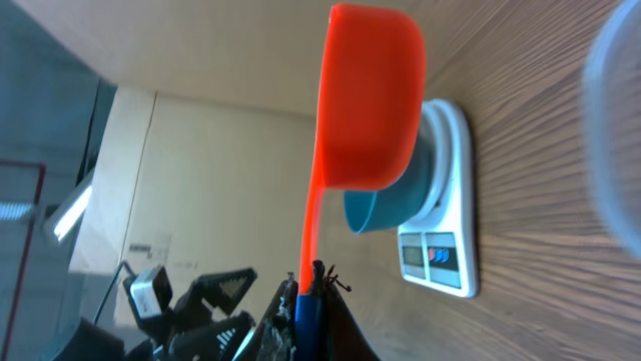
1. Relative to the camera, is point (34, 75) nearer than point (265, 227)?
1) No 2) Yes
1) No
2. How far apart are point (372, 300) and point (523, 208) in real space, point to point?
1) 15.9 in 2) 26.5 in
1) 15.9 in
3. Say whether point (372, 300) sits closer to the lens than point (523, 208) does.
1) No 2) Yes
1) No
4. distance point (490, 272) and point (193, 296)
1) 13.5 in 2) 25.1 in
1) 13.5 in
